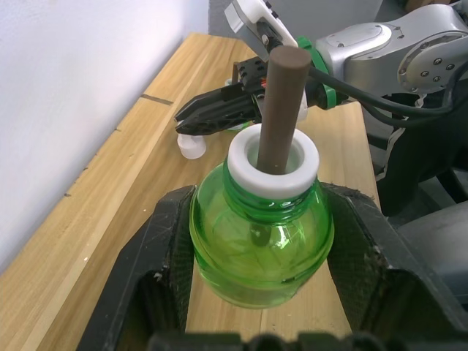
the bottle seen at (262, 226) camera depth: 7.1 cm
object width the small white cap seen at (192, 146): 2.7 cm
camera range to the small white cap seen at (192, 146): 28.4 cm
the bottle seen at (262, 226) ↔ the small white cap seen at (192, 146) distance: 22.2 cm
